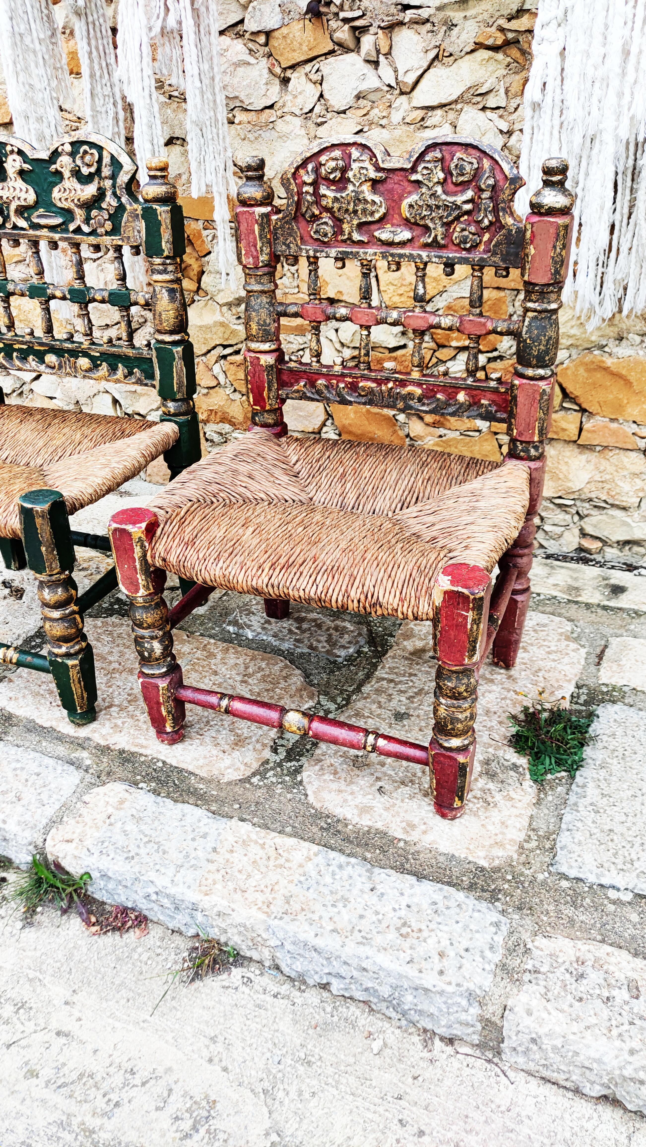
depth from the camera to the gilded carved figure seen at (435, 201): The z-distance from the camera to the gilded carved figure seen at (435, 201) is 1.56 m.
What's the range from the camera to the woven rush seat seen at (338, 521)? The estimated depth of the woven rush seat seen at (338, 521) from the camera is 1.54 m.
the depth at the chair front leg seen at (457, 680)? The distance from the camera to the chair front leg seen at (457, 680) is 1.40 m.
